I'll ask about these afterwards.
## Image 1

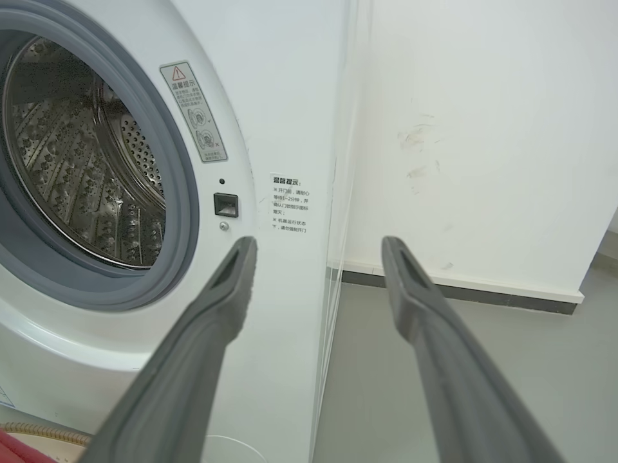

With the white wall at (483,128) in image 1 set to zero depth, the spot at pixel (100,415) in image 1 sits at -24.9cm.
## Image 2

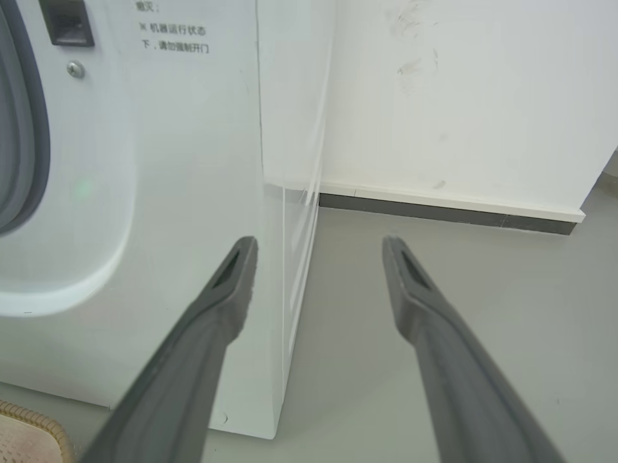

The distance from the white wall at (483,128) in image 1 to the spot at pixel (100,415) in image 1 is 93.7cm.
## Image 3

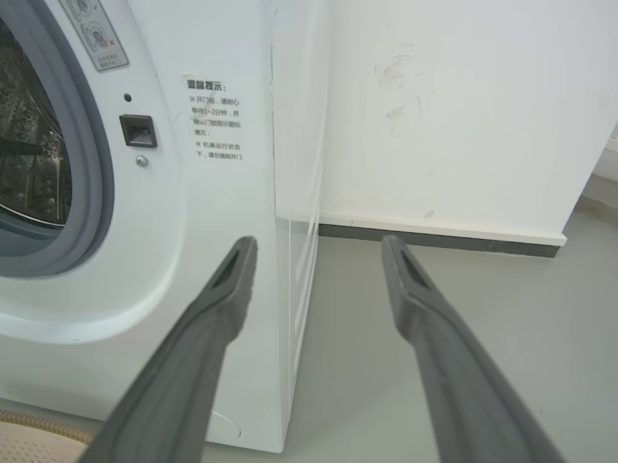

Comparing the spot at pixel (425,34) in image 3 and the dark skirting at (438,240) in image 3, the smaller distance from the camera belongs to the spot at pixel (425,34) in image 3.
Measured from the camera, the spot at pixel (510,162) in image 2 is 72.6cm away.
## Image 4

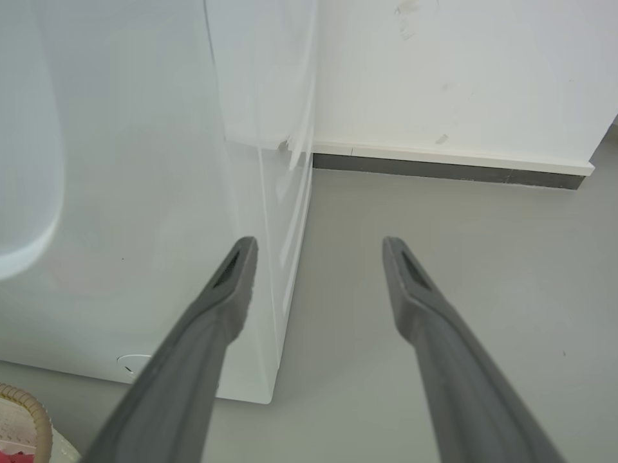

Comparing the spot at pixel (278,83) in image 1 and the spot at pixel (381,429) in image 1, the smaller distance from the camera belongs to the spot at pixel (278,83) in image 1.
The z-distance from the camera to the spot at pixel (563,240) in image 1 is 80.1cm.
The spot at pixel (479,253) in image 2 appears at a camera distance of 75.5cm.
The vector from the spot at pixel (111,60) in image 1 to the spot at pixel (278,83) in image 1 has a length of 14.7cm.
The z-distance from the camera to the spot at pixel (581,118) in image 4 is 66.3cm.
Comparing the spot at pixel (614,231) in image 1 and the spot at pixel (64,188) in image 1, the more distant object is the spot at pixel (614,231) in image 1.
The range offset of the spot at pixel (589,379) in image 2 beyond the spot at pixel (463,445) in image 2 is 45.5cm.
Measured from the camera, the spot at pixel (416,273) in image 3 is 9.2cm away.
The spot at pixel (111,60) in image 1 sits 25.3cm from the camera.
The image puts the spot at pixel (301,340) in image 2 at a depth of 55.9cm.
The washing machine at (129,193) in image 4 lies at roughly 18.1cm from the camera.
